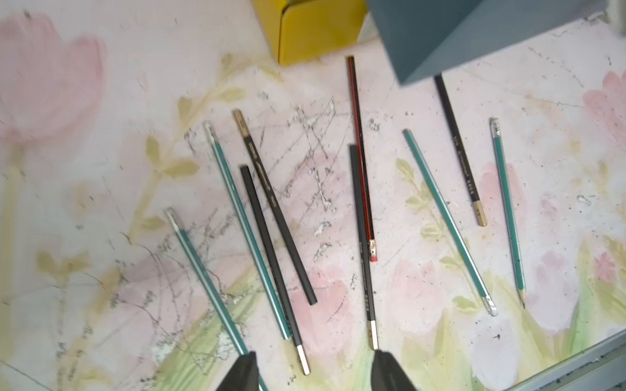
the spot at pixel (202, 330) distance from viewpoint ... 233 mm
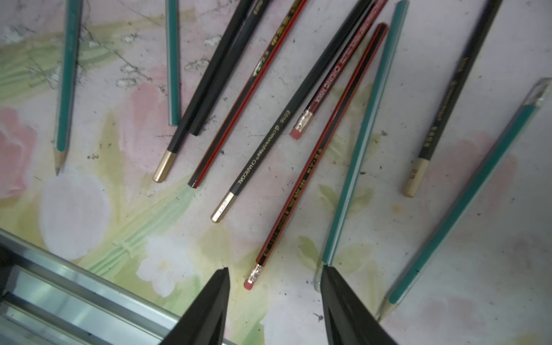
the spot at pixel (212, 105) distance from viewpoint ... 138 mm
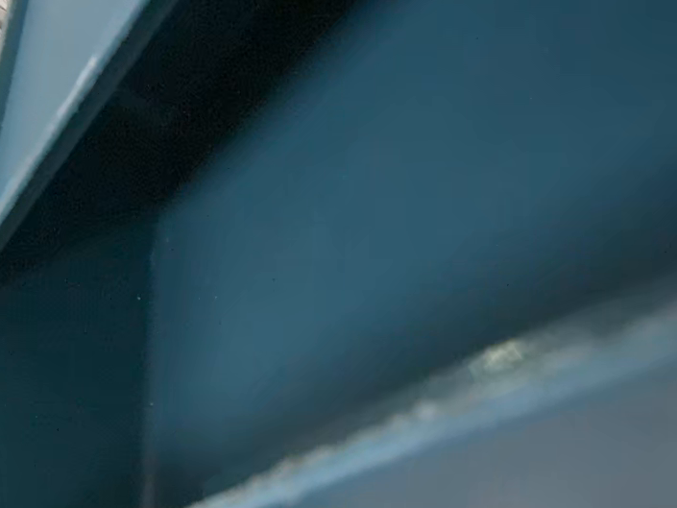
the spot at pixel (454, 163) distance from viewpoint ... 122 mm
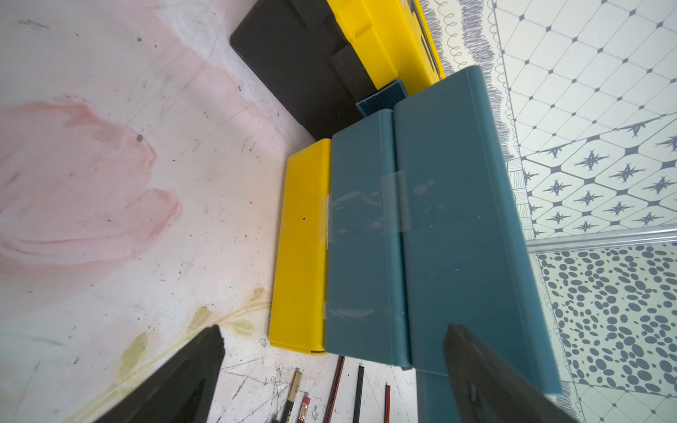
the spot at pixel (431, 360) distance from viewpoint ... 151 mm
